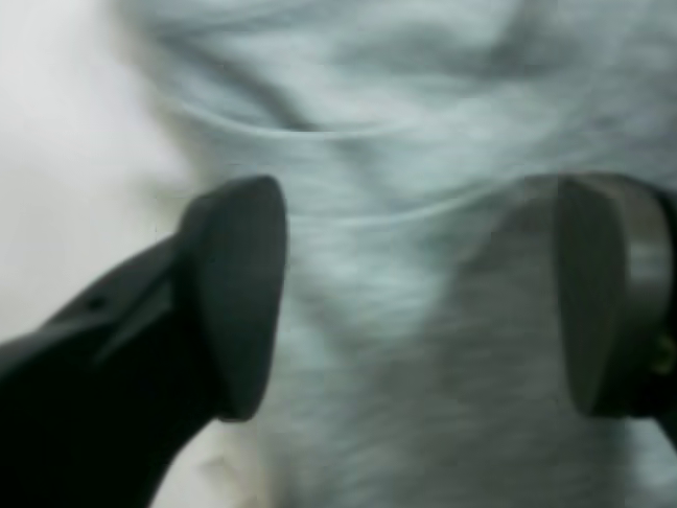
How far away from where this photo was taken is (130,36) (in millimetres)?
218

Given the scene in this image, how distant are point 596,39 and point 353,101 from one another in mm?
74

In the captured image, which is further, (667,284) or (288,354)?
(288,354)

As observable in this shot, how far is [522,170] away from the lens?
162 mm

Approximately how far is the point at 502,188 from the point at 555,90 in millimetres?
32

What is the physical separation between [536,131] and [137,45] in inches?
5.67

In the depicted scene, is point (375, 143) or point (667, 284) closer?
point (667, 284)

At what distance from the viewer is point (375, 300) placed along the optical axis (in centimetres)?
18.7

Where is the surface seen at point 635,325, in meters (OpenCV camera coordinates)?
(0.041, 0.010, 0.074)

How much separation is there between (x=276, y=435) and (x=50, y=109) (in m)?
0.148

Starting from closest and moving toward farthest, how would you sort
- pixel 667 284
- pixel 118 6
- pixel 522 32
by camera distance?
pixel 667 284 < pixel 522 32 < pixel 118 6

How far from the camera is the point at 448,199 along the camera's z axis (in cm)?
17.2

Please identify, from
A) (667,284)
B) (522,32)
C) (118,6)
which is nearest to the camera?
(667,284)

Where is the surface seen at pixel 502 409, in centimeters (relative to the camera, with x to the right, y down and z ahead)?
(5.2, 4.9, 17.4)

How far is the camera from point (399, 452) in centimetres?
19.0

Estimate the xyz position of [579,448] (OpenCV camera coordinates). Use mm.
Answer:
(74, 60, 166)

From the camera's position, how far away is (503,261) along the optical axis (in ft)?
0.554

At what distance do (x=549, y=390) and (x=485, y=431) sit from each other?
25 mm

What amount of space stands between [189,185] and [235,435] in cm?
9.1

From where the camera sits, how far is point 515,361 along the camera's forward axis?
0.560ft

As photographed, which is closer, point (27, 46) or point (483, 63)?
point (483, 63)

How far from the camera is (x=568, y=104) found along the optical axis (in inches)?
6.11

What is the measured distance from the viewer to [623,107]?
5.88 inches
